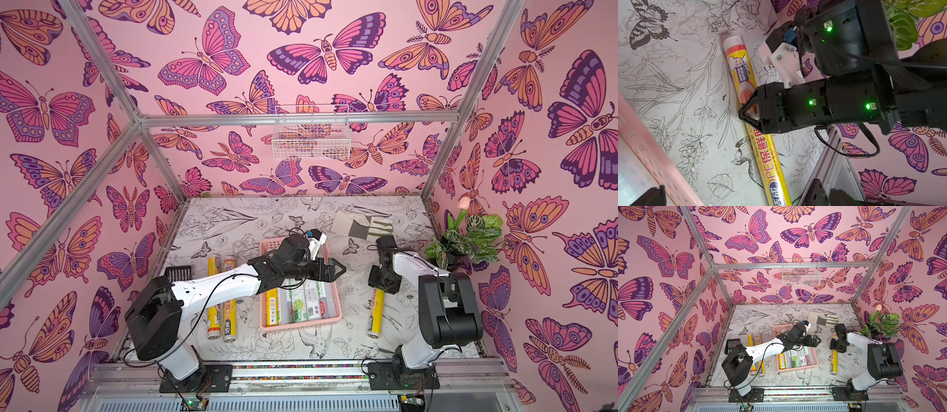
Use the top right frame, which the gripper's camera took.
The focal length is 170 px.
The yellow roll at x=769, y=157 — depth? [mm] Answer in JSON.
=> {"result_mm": 301}
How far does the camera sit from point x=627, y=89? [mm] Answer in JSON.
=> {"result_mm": 177}
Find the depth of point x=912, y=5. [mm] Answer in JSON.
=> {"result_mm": 280}
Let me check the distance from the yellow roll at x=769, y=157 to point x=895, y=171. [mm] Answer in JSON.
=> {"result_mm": 480}
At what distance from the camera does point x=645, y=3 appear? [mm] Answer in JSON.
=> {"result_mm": 214}
